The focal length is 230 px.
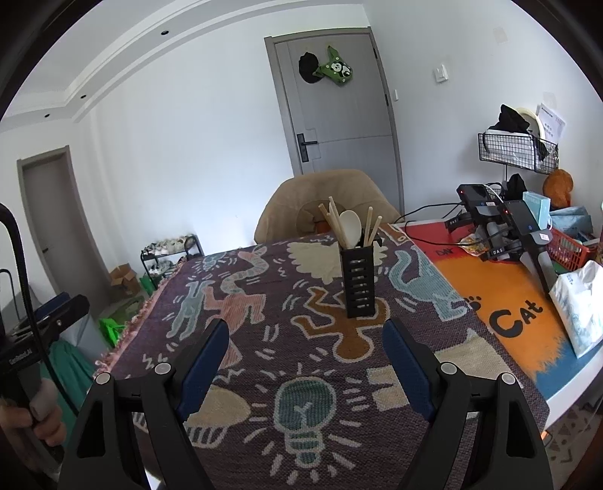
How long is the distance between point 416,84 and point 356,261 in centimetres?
138.6

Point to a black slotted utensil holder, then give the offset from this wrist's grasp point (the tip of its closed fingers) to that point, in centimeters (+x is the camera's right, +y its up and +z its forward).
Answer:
(357,283), offset (7.6, 0.1, 20.7)

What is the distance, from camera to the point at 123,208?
188.3 centimetres

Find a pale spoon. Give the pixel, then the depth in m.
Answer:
[350, 225], 0.337 m

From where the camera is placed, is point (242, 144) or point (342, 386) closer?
point (342, 386)

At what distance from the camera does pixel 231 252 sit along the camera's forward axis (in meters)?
0.727

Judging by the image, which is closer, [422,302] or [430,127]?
[422,302]

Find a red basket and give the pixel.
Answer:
[569,248]

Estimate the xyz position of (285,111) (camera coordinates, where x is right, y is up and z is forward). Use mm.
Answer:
(-150, 1143, 1533)

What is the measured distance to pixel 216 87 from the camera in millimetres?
1417

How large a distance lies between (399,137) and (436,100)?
2.311ft

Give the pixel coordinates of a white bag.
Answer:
(580, 305)

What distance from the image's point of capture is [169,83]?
1.342m

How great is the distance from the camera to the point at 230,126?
1.588m

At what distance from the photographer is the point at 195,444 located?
19.4cm

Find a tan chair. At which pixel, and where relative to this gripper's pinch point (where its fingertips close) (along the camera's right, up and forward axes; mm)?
(301, 193), offset (-15, 296, 765)

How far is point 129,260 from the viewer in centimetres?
217.9

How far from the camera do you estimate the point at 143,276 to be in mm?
2054

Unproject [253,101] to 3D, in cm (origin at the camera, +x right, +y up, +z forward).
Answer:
(-41.2, 124.5, 149.8)

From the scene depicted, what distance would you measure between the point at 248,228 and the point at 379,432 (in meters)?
1.957

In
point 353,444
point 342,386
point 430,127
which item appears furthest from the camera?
point 430,127

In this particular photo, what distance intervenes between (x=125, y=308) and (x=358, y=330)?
8.761ft

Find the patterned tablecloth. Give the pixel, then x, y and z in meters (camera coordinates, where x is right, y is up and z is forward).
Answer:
(309, 362), at (0.006, -0.142, 0.301)
